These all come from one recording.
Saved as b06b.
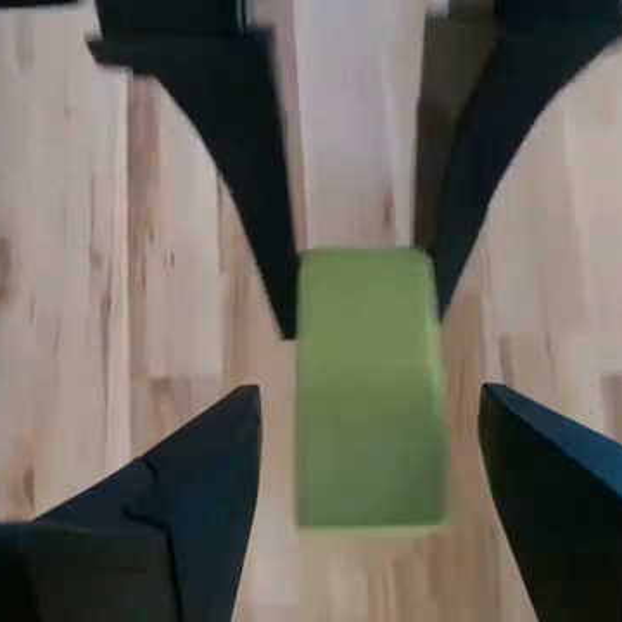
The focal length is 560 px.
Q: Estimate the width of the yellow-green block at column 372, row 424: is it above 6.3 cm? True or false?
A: false
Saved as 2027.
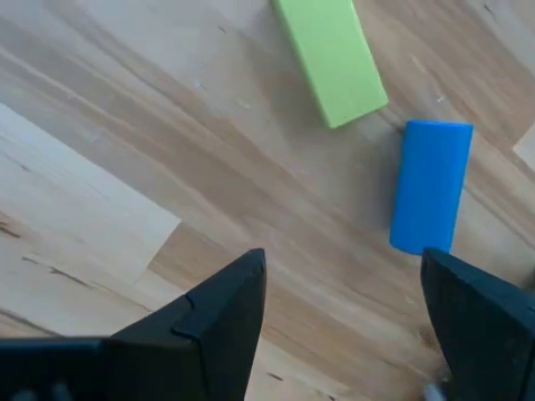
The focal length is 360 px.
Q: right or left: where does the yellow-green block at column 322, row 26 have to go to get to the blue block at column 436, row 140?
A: right
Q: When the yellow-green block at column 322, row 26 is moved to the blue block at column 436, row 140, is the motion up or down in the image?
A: down
